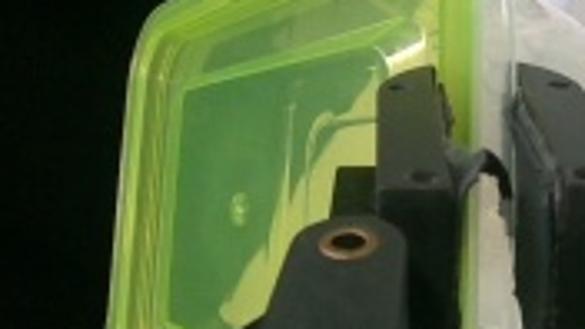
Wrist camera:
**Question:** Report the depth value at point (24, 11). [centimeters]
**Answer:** Estimated at 114.0 centimeters.

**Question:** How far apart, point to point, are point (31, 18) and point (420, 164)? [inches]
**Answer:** About 45.7 inches, straight-line.

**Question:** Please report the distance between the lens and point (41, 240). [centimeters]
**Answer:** About 125.6 centimeters.

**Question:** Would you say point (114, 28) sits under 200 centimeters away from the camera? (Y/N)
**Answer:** Y

